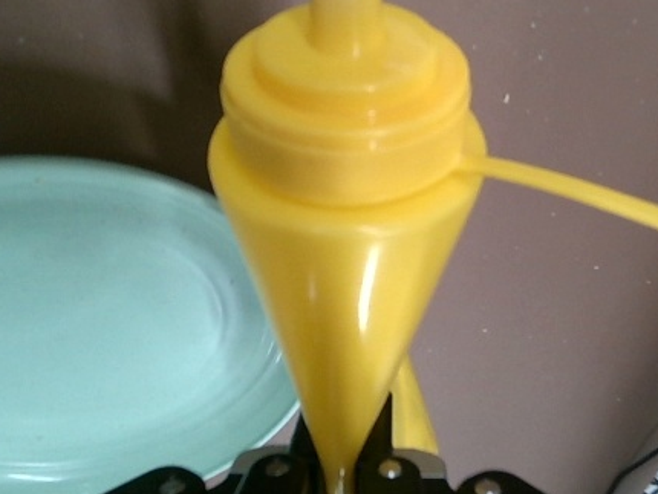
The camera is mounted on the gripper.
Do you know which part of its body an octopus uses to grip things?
An octopus grips things with the suckers on its arms.
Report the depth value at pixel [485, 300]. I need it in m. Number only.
0.322
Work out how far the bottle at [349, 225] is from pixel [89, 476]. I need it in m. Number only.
0.257
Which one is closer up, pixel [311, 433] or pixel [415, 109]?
pixel [415, 109]
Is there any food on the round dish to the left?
No, the part of the dish that's in view is empty.
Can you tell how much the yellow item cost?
No, I can't tell its price from a photo.
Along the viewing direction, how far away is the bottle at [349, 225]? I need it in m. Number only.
0.108
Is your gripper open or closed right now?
It looks mostly closed, with its dark fingertips close together at the bottom of the view.
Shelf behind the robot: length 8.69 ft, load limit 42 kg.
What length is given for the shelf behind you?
The shelf's length is given as 8.69 ft.
